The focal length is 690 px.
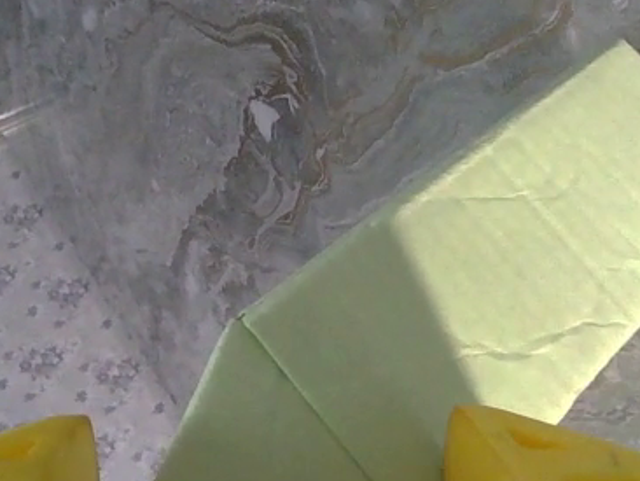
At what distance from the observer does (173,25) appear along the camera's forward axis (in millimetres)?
316

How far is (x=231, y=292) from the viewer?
433 millimetres

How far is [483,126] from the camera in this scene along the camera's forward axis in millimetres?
197

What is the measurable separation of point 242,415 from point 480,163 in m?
0.056

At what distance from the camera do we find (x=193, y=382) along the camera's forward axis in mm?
631

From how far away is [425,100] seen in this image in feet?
0.689

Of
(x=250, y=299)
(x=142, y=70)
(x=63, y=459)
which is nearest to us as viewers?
(x=63, y=459)

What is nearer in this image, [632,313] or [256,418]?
[256,418]

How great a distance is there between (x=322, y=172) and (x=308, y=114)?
26 mm

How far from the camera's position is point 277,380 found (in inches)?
3.74

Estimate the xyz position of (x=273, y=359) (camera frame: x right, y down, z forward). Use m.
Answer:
(-0.006, 0.016, 0.095)

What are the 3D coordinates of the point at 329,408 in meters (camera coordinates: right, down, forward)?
(0.001, 0.023, 0.096)

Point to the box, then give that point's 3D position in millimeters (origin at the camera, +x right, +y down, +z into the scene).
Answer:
(525, 273), at (32, 5, 112)

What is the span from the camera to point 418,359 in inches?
4.04

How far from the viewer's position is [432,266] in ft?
0.351

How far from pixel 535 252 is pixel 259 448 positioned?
54 mm

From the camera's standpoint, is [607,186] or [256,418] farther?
[607,186]
